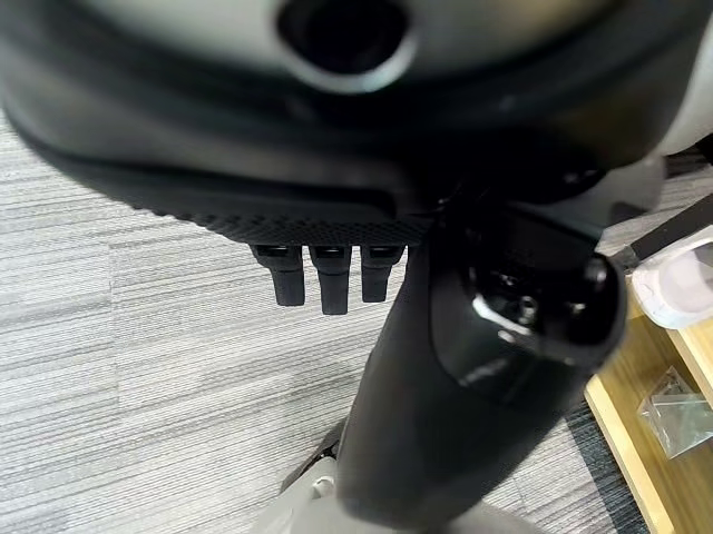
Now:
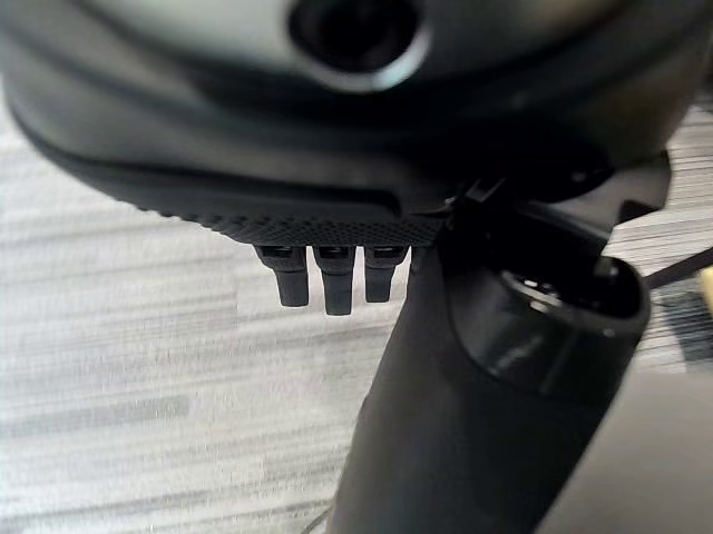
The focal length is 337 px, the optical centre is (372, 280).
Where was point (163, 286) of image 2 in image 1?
[9, 379]
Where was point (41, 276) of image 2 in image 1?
out of view
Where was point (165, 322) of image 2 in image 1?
[13, 419]
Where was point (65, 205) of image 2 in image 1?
out of view
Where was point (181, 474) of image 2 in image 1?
out of view
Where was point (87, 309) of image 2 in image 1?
out of view
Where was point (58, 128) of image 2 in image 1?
on the gripper
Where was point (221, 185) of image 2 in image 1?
on the gripper
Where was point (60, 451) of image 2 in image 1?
out of view
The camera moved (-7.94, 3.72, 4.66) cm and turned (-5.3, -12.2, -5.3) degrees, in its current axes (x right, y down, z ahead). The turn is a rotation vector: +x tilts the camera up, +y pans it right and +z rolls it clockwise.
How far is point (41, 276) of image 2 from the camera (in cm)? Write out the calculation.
Same point in image 1: out of view, so can't triangulate
Depth: about 50.4 cm
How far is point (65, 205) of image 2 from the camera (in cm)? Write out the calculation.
Same point in image 1: out of view, so can't triangulate
Depth: about 52.3 cm
